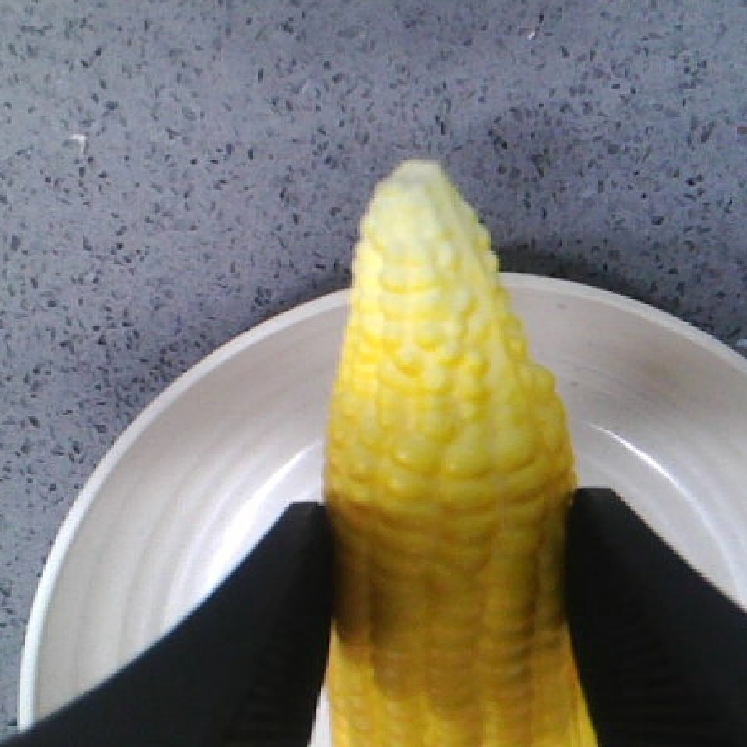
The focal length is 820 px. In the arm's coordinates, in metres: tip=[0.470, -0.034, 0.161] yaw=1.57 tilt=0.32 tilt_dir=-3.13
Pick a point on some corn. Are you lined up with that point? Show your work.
Corn: at (448, 460)
Going straight down, the gripper lands at: (446, 548)
Gap right in the picture ~ 0.000 m
Gap up in the picture ~ 0.016 m
Picture right, in the arm's axes = (cos(yaw), sin(yaw)) = (cos(1.57), sin(1.57)) = (0.001, 1.000)
Picture up, in the arm's axes = (-sin(yaw), cos(yaw)) = (-1.000, 0.001)
Move = gap right * picture right + gap up * picture up = 0.000 * (0.001, 1.000) + 0.016 * (-1.000, 0.001) = (-0.016, 0.000) m
Target = tip + move = (0.470, -0.034) + (-0.016, 0.000) = (0.454, -0.034) m
Distance to move = sqrt((-0.016)**2 + 0.000**2) = 0.016 m
Lined up (within 0.02 m)? 0.016 < 0.02, so yes
